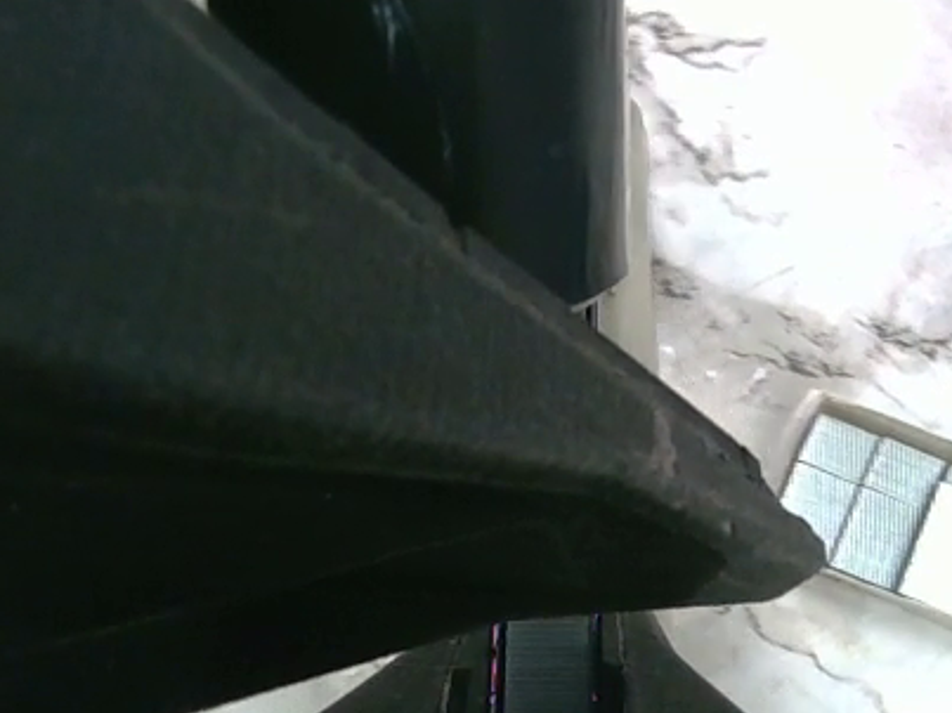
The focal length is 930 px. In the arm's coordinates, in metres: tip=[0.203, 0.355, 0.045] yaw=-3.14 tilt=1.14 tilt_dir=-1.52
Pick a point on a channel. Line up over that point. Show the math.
Channel: pixel (546, 700)
Spot straight below the gripper: (549, 602)
Error right in the image ≈ 0.004 m
Error up in the image ≈ -0.016 m
Image right, in the arm's axes = (cos(yaw), sin(yaw)) = (cos(-3.14), sin(-3.14)) = (-1.000, -0.002)
Image up, in the arm's axes = (-sin(yaw), cos(yaw)) = (0.002, -1.000)
Move = error right × image right + error up × image up = 0.004 × (-1.000, -0.002) + (-0.016) × (0.002, -1.000) = (-0.004, 0.016) m
Target = tip + move = (0.203, 0.355) + (-0.004, 0.016) = (0.199, 0.371) m
Length of the move = √((-0.004)² + 0.016²) = 0.016 m
Lined up before the move (within 0.02 m)? 0.016 < 0.02, so yes
